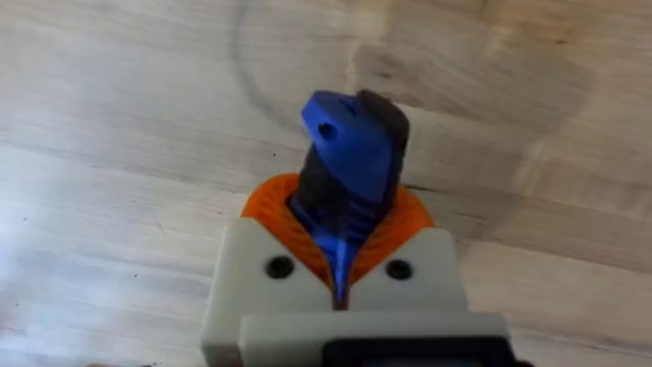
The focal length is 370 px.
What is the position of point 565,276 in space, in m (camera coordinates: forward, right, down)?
(0.316, 0.199, 0.083)

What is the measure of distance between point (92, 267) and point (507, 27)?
14.48 inches

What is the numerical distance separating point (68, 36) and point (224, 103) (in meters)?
0.10

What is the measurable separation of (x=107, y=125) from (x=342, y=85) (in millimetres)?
167

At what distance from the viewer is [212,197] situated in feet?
0.94

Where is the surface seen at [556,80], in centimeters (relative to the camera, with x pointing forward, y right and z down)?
(24.1, 14.6, -6.4)

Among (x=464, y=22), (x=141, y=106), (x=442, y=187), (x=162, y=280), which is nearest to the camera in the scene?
(x=464, y=22)

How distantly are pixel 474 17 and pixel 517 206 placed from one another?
0.475 ft

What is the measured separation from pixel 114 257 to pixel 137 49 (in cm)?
17.9

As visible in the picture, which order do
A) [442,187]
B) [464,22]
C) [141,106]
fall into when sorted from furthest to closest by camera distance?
[442,187], [141,106], [464,22]

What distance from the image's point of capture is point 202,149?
0.27 meters

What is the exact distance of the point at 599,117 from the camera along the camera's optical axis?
252 millimetres

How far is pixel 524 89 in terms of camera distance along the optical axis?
24.4cm

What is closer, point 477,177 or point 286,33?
point 286,33

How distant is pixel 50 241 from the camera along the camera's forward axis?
310 millimetres

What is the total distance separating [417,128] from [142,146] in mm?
196

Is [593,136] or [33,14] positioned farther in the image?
[593,136]

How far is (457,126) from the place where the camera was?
0.844 feet

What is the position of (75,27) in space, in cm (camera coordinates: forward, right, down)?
(23.1, -15.8, -9.4)

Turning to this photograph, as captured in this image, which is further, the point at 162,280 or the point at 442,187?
the point at 162,280

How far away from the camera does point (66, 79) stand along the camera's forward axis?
24.7cm

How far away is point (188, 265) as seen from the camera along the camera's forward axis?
1.043ft

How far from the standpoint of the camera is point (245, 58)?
0.782ft
